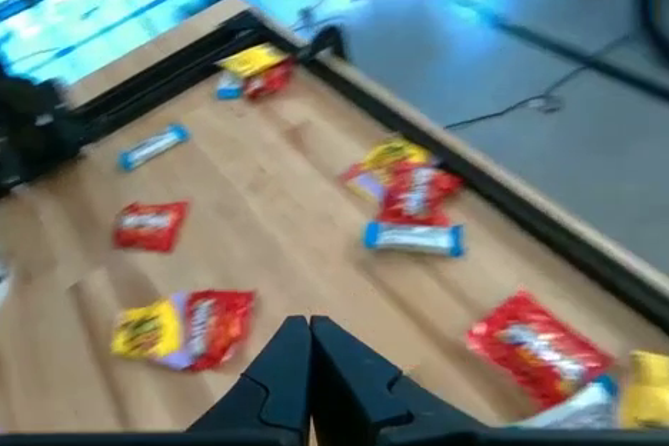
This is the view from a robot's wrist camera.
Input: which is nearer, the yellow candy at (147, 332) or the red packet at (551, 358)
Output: The red packet is closer to the camera.
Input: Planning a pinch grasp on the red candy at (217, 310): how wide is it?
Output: Probably around 2.4 in.
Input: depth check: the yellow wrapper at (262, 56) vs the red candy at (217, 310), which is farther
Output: My answer is the yellow wrapper.
